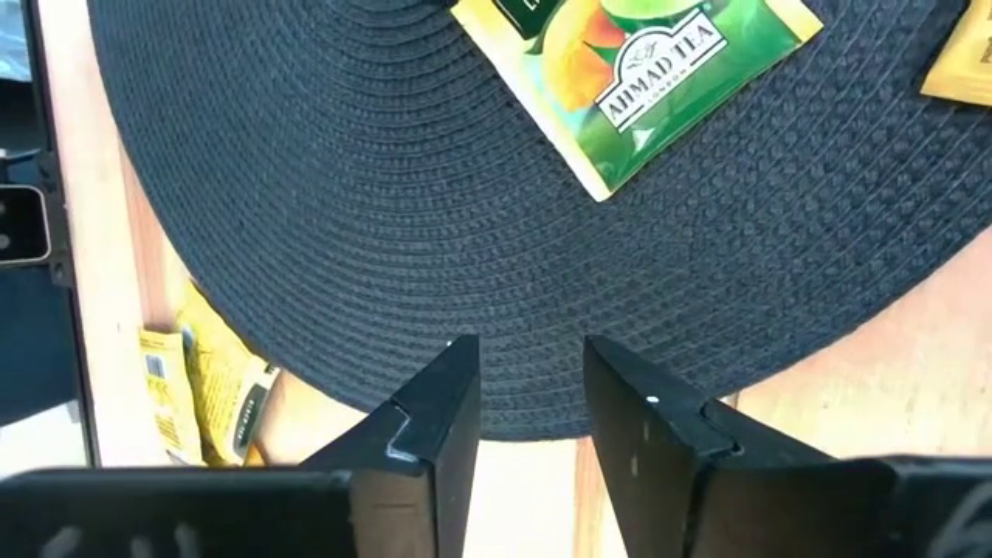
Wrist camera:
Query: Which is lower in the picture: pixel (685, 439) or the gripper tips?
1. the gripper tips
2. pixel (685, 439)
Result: 2
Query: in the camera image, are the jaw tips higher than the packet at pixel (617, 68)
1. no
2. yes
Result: 1
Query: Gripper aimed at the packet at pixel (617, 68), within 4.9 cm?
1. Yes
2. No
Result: 2
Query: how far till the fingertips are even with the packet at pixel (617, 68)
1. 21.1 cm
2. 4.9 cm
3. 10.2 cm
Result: 2
